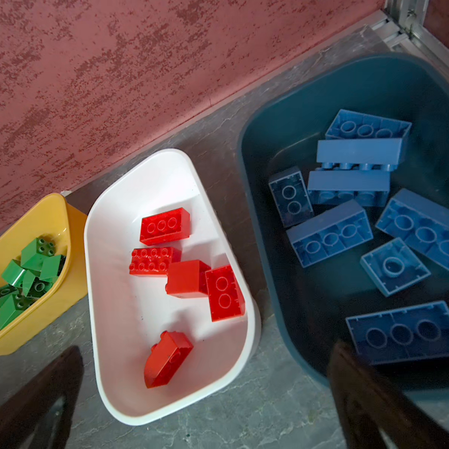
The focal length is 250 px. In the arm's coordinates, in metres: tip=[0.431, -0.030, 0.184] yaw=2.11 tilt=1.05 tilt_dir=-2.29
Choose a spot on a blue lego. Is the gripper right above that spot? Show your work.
Blue lego: pixel (407, 334)
Going straight down, the gripper lands at: (288, 362)
Error right in the picture ≈ 0.090 m
Error up in the picture ≈ 0.015 m
Picture right, in the arm's axes = (cos(yaw), sin(yaw)) = (cos(2.11), sin(2.11)) = (-0.513, 0.858)
Picture up, in the arm's axes = (-sin(yaw), cos(yaw)) = (-0.858, -0.513)
Move = error right * picture right + error up * picture up = 0.090 * (-0.513, 0.858) + 0.015 * (-0.858, -0.513) = (-0.059, 0.070) m
Target = tip + move = (0.431, -0.030) + (-0.059, 0.070) = (0.372, 0.040) m
Length of the move = sqrt((-0.059)^2 + 0.070^2) = 0.092 m
Lined up (within 0.02 m)? 0.092 >= 0.02, so no
